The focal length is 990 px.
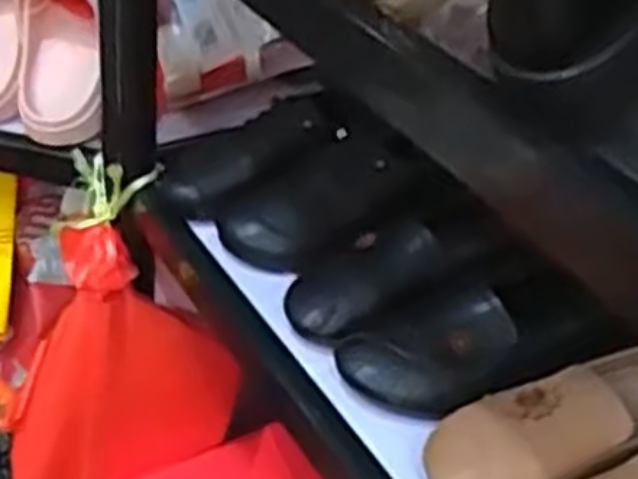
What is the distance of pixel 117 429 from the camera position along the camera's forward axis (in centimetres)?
104.8

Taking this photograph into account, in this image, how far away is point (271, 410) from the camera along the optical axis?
1077 mm

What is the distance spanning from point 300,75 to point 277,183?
0.654ft

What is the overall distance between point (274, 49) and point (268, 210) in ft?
0.736

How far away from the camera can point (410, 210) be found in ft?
2.749

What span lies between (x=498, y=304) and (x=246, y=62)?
0.389 meters

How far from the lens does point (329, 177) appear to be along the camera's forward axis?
84.6 centimetres

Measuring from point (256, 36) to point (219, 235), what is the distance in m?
0.229

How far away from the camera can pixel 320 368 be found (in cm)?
77.0

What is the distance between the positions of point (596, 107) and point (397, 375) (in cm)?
25.0

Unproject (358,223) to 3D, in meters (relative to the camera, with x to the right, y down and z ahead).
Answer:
(0.027, -0.011, 0.856)

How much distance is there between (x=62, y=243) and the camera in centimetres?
96.2

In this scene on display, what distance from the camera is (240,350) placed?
3.376 feet

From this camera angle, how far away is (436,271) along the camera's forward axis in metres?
0.767

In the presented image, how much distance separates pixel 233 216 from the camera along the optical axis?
33.08 inches

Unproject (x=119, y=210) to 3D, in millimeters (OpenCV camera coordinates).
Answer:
(-189, -29, 936)

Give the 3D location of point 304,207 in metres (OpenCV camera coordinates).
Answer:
(-0.016, -0.025, 0.851)
